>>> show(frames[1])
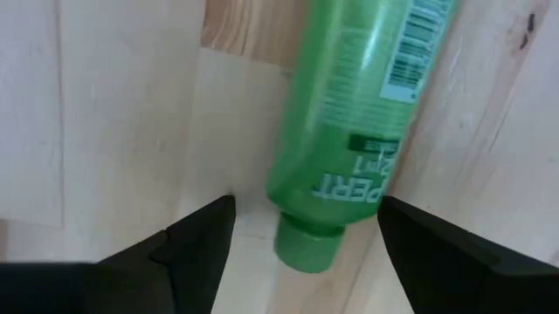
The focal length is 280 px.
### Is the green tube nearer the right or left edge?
right

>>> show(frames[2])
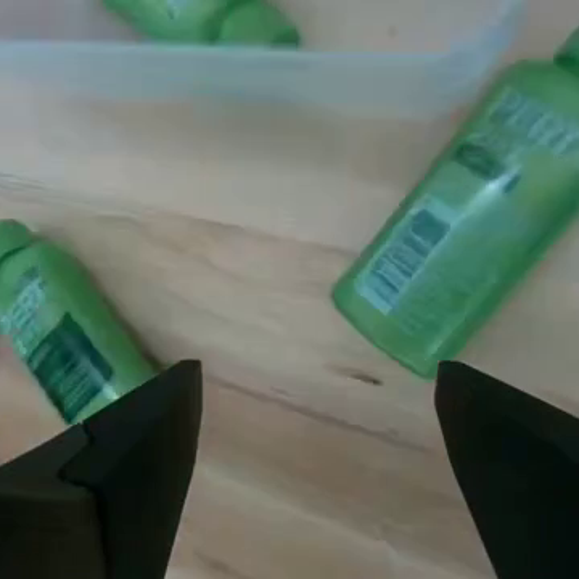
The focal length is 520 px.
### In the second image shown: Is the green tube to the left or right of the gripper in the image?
left

